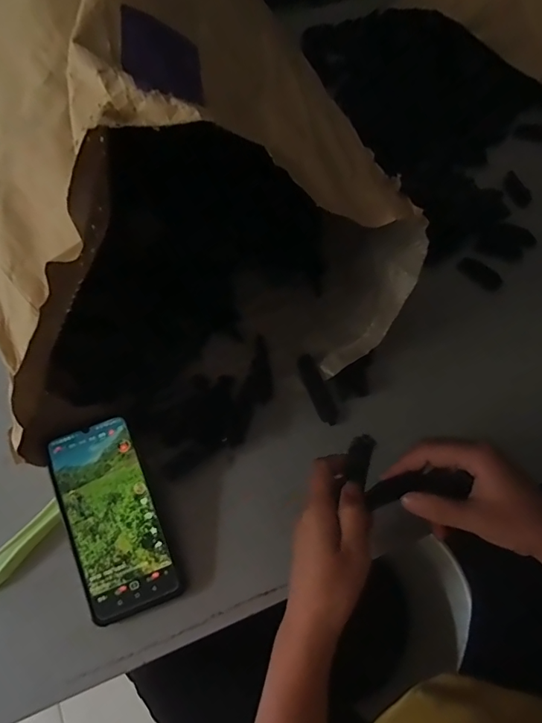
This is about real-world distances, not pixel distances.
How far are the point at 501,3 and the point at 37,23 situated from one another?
66.6 cm

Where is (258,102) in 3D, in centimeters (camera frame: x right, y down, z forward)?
(-0.8, -18.0, 34.5)

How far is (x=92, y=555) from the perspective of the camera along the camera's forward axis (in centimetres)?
39.7

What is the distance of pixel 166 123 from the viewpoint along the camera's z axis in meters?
0.254

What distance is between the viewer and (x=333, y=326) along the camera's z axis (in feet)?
1.651

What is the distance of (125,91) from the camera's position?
0.859ft

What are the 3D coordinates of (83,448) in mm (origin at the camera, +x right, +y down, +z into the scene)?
(-167, 79, 422)

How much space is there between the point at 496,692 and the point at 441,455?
0.245m

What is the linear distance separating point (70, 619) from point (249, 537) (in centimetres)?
16.4

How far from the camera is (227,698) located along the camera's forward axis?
49.4 cm

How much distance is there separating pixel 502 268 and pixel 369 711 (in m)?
0.722

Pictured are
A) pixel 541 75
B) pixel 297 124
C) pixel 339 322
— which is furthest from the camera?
pixel 541 75

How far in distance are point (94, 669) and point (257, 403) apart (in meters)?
0.268

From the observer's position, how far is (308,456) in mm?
459

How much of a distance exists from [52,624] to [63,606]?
16 millimetres

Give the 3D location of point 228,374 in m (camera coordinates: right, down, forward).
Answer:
(-0.044, 0.015, 0.492)

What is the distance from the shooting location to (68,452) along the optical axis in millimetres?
419

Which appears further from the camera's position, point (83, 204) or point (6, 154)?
point (6, 154)

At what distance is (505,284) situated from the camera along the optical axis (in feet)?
1.806

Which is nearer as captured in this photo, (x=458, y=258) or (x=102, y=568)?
(x=102, y=568)

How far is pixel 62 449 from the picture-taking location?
419 millimetres

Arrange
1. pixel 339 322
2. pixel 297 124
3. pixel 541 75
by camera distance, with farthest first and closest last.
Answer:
pixel 541 75
pixel 339 322
pixel 297 124

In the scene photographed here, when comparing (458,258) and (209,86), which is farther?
(458,258)
